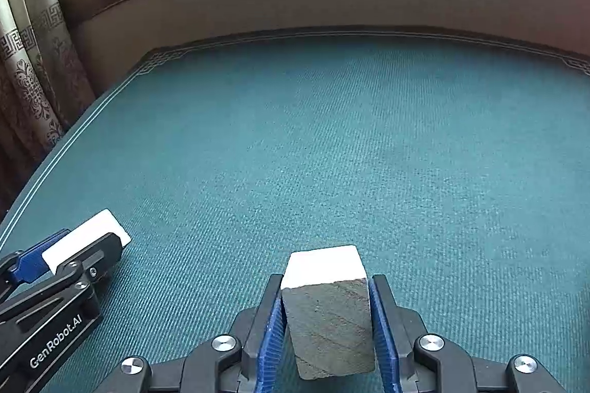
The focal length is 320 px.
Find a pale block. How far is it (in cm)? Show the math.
Pixel: (324, 290)
Endpoints: (286, 317), (369, 307)
Size in the image = sqrt((369 - 286)^2 + (317 - 307)^2) = 84 px
Physical size ≈ 2.9 cm
Distance from the camera = focal length * physical size / size in the image = 320 * 2.9 / 84 = 11.0 cm
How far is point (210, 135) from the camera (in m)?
0.257
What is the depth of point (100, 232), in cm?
16.1
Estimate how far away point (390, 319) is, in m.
0.090
